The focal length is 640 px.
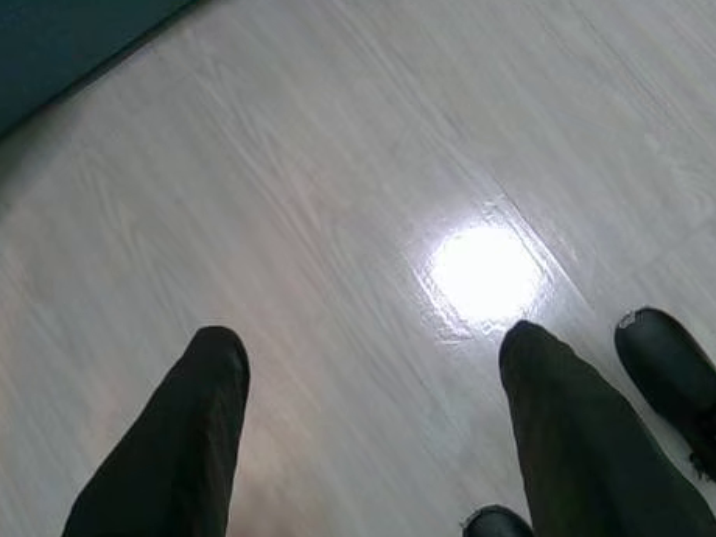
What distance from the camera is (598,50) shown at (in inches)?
26.41

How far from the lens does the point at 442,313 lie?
628 millimetres

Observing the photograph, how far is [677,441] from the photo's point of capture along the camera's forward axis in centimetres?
62.3

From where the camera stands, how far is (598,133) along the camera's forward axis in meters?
0.65

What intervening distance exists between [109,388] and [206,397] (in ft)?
2.04

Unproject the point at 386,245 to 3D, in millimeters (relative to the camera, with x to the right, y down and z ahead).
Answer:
(28, -23, 644)

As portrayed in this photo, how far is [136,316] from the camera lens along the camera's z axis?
65.4 cm

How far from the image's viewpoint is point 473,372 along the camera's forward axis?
2.031 ft

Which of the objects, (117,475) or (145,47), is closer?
(117,475)

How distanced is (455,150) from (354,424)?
0.965ft

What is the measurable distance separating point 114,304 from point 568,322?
0.46m

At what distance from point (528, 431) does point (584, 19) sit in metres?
0.69

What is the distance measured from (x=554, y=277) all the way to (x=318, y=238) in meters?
0.24

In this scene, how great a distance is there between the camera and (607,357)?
619 mm

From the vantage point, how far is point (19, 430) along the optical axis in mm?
645

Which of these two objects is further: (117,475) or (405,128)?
(405,128)

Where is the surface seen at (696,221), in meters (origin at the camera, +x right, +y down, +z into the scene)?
(0.331, -0.046, 0.638)

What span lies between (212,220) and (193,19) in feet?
0.76

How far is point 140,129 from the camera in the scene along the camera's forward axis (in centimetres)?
68.6

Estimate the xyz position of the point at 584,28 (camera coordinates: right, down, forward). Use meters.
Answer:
(0.235, -0.250, 0.676)
